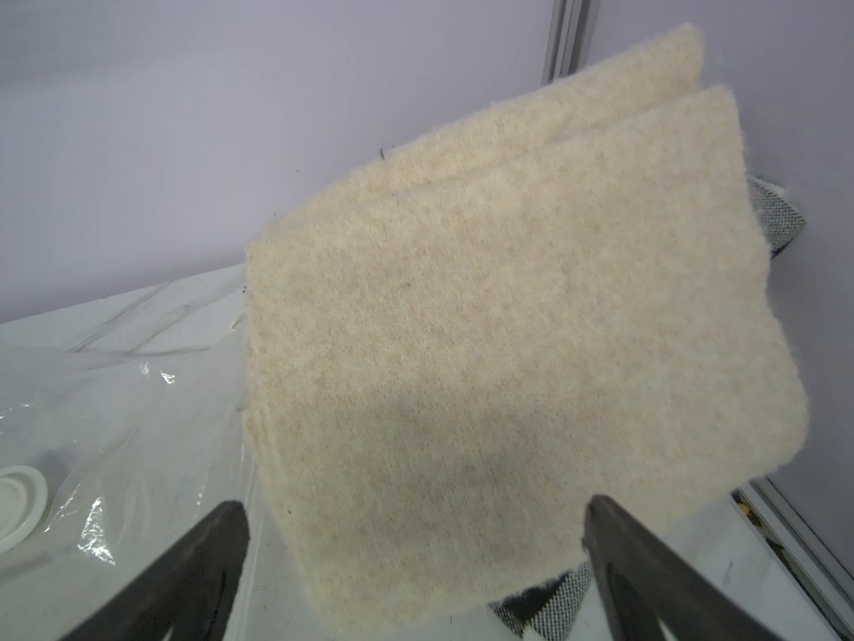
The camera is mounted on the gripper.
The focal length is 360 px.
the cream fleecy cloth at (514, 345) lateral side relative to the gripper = Right.
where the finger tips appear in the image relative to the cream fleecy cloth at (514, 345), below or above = Below.
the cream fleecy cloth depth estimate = 17.8 cm.
